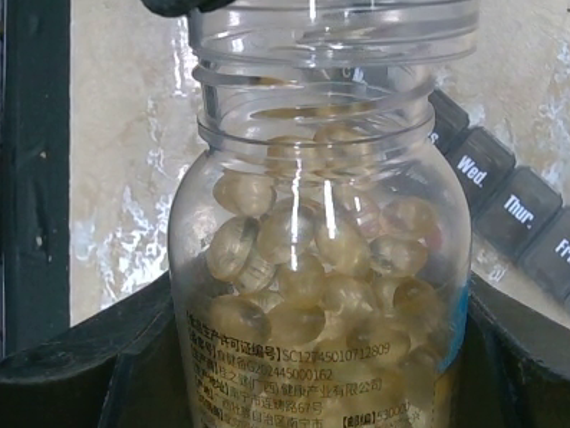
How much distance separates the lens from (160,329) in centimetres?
9.1

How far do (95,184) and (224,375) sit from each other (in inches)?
8.97

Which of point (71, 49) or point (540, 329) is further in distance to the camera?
point (71, 49)

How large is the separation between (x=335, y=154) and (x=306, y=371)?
3.0 centimetres

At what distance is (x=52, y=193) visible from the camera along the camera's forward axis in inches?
11.71

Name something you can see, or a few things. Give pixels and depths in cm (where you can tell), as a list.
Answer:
- pills (305, 264): 7.4 cm
- clear pill bottle (319, 407)

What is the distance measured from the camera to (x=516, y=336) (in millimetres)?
85

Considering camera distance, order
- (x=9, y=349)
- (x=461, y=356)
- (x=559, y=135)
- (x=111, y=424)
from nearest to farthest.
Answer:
(x=111, y=424), (x=461, y=356), (x=559, y=135), (x=9, y=349)

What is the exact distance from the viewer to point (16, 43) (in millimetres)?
297

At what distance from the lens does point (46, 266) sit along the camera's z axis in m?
0.297

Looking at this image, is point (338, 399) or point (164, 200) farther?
point (164, 200)

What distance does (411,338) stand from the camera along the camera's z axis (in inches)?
3.20

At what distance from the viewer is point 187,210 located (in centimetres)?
8.5

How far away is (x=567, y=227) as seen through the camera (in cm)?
25.0

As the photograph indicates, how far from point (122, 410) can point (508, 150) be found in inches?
9.67

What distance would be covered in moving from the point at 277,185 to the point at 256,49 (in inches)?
0.70

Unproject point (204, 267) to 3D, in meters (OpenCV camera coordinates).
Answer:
(-0.011, 0.007, 0.081)

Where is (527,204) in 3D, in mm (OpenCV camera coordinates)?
(112, -4, 252)
